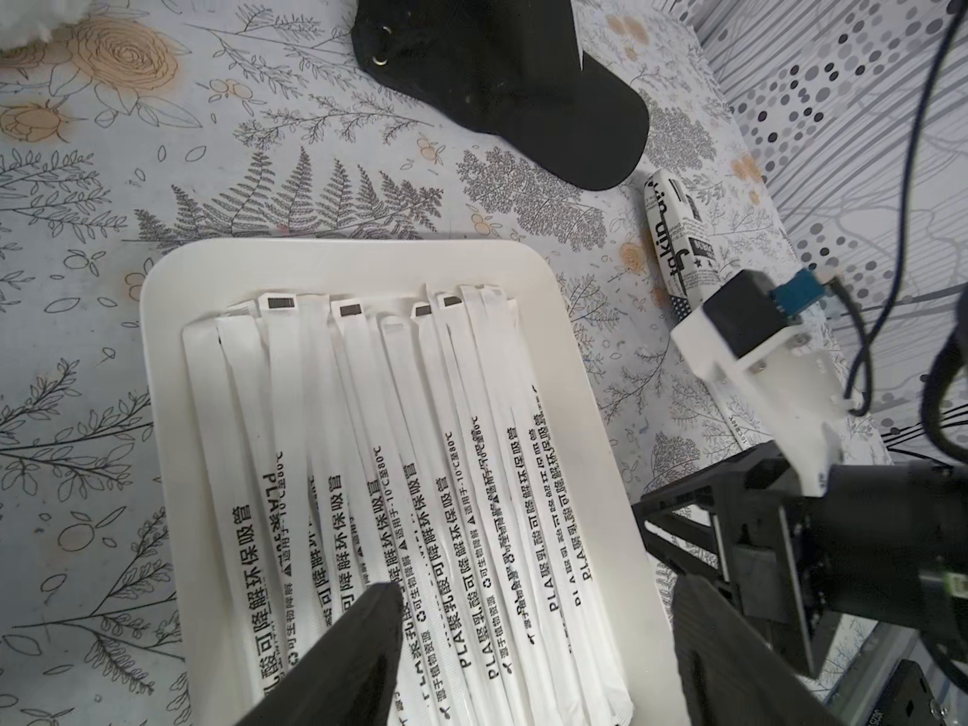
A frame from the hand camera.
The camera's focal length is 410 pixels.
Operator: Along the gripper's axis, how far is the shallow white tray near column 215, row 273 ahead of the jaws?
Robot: roughly 105 mm
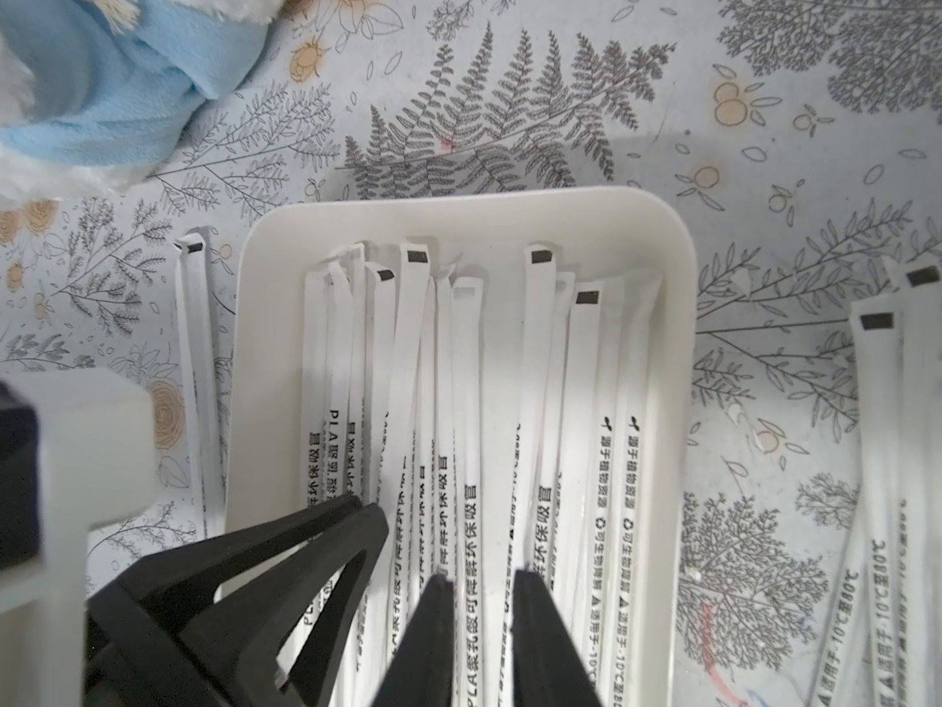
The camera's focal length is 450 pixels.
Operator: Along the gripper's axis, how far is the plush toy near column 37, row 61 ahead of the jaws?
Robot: roughly 126 mm
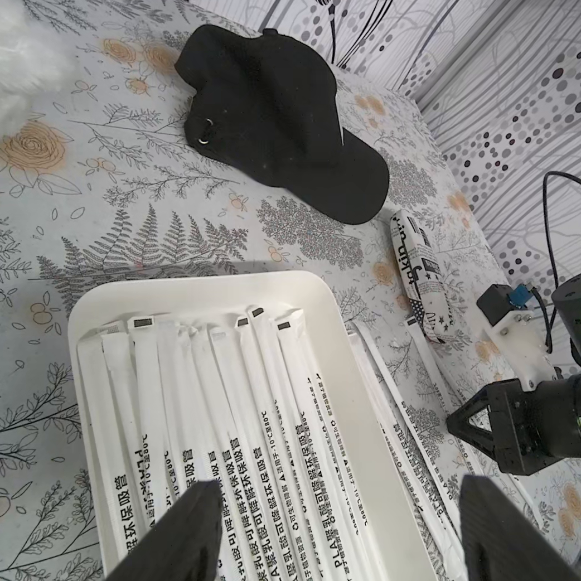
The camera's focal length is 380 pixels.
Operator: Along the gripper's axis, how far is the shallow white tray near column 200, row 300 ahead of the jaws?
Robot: roughly 171 mm
